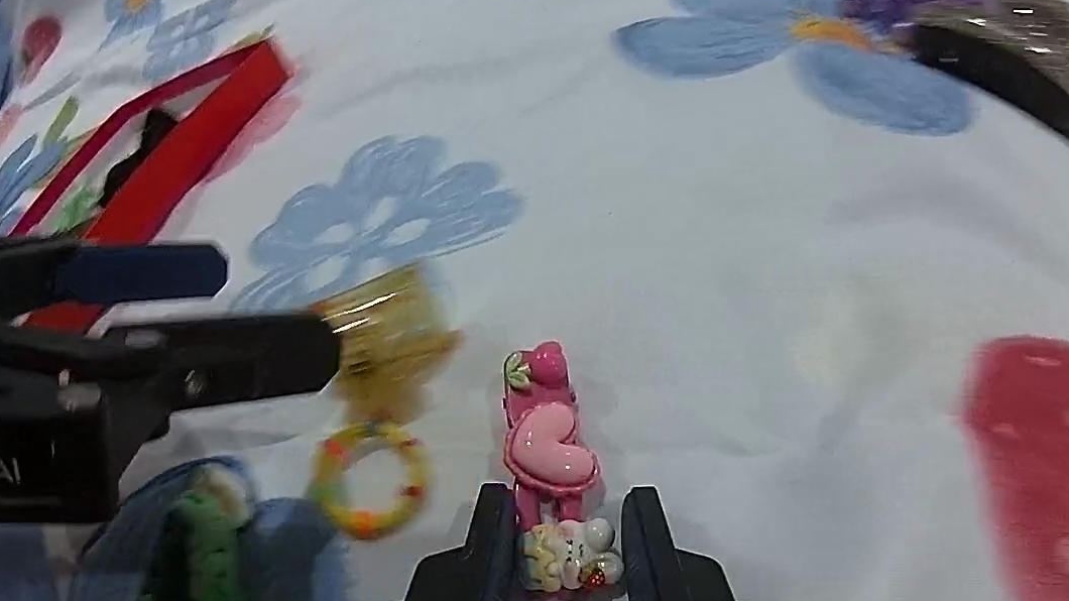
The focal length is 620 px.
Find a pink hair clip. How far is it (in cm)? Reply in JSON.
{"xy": [569, 550], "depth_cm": 11.7}
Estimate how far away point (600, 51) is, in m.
0.234
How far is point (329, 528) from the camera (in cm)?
13.7
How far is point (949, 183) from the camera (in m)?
0.157
